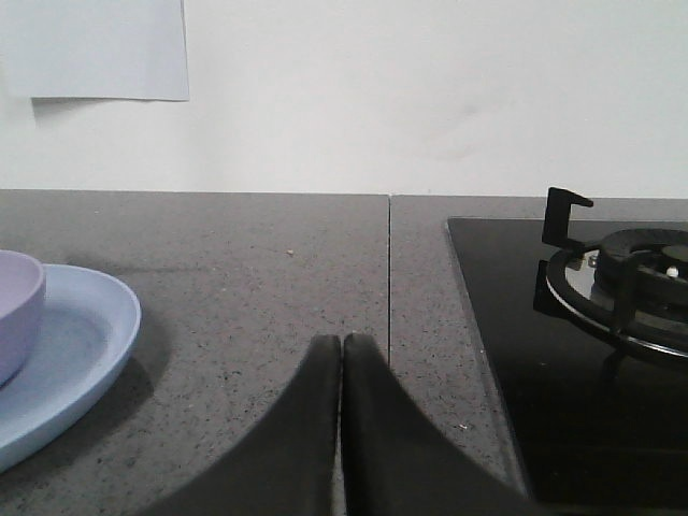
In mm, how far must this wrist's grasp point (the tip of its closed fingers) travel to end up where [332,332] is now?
241

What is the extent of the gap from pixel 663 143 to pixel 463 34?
27.4 centimetres

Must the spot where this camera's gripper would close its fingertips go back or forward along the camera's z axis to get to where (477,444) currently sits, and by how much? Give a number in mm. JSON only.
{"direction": "forward", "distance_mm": 140}

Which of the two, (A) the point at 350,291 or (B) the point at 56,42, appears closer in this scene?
(A) the point at 350,291

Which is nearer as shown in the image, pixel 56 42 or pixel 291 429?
pixel 291 429

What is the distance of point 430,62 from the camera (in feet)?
2.033

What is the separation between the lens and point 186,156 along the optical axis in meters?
0.672

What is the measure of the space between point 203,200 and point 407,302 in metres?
0.357

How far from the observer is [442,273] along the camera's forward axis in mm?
447

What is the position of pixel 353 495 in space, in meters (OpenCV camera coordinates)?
(0.001, 0.040, 0.084)

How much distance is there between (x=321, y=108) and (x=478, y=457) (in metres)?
0.481

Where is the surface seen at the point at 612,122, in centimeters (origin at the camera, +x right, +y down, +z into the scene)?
(31.7, -13.9, 63.0)

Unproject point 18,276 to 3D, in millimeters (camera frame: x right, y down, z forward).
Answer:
(-198, 23, 323)

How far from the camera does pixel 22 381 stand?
0.301m

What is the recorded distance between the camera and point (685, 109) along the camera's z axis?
620mm

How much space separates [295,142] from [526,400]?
45.9 cm

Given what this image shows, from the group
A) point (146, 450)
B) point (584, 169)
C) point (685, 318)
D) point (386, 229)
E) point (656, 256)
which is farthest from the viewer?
point (584, 169)

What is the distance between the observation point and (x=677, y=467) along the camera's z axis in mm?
235

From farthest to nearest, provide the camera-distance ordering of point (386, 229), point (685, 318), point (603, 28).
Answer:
point (603, 28) → point (386, 229) → point (685, 318)

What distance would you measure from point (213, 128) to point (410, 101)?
0.802ft

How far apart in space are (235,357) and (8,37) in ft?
1.748

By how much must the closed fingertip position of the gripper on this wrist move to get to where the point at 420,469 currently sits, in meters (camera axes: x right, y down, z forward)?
(0.010, -0.001, -0.053)

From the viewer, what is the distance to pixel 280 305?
397 mm

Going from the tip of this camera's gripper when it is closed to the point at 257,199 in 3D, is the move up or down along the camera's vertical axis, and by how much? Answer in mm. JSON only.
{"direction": "up", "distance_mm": 81}

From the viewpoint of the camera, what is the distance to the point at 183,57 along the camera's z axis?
630 mm

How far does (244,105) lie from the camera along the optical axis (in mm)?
648

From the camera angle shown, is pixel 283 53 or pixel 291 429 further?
pixel 283 53
